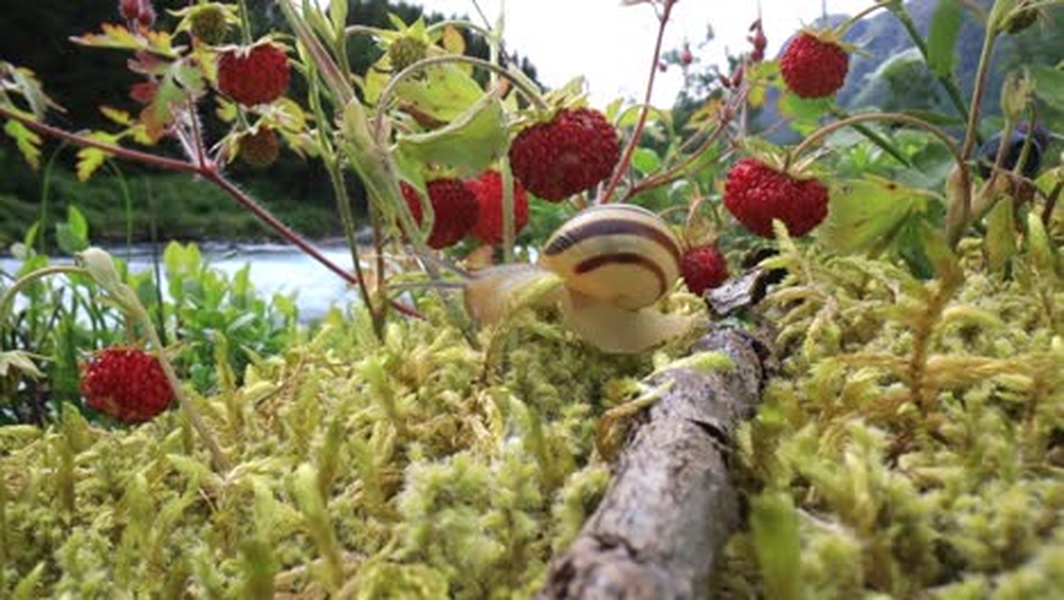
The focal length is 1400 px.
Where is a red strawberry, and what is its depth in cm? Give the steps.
Location: (564, 153)
Edge pixels: (514, 173), (614, 135)
Span in the image = sqrt((614 - 514)^2 + (173 - 135)^2) = 107 px
Physical span ≈ 1.7 cm
Depth = focal length * physical span / span in the image = 1400 * 1.7 / 107 = 22.2 cm
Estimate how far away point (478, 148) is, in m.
0.204
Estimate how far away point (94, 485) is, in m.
0.199
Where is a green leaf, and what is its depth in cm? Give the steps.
Location: (464, 139)
Edge pixels: (408, 155), (505, 123)
Span in the image = sqrt((505 - 408)^2 + (155 - 123)^2) = 102 px
Physical span ≈ 1.5 cm
Depth = focal length * physical span / span in the image = 1400 * 1.5 / 102 = 20.6 cm
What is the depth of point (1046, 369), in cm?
17.1
